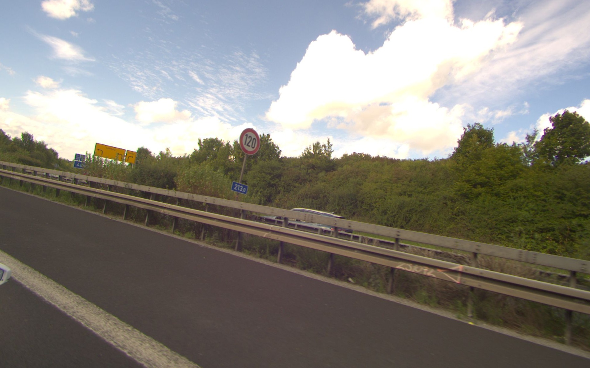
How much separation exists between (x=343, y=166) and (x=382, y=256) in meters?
40.1

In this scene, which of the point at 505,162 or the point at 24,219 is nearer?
the point at 24,219

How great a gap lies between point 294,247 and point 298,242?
62.5 inches

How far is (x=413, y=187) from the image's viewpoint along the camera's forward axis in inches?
1302

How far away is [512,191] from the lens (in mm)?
27445

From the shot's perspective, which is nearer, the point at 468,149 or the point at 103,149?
the point at 468,149

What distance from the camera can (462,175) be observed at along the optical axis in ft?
102

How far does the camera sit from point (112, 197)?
10.9 m

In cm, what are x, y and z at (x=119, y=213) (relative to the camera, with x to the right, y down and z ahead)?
(-734, 87, 1260)

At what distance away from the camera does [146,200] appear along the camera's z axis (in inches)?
383

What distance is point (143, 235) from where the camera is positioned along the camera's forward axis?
291 inches

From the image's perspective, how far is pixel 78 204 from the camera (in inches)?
498

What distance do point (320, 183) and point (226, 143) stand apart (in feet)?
90.1

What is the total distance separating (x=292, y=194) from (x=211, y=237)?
1296 inches

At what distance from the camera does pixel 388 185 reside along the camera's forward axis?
3555 cm

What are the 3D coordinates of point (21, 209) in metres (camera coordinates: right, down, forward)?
(-8.08, 0.49, 8.90)

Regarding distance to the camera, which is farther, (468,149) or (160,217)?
(468,149)

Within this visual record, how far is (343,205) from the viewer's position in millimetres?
36108

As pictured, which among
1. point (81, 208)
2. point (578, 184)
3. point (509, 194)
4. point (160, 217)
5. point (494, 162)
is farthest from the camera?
point (494, 162)

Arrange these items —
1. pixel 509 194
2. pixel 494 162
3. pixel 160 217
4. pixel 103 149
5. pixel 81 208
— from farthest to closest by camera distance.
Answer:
pixel 103 149
pixel 494 162
pixel 509 194
pixel 81 208
pixel 160 217

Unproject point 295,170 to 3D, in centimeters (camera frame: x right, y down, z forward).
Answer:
(-9, -306, 4432)

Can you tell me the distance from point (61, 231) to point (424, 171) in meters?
36.0

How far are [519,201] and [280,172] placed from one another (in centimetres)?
2866
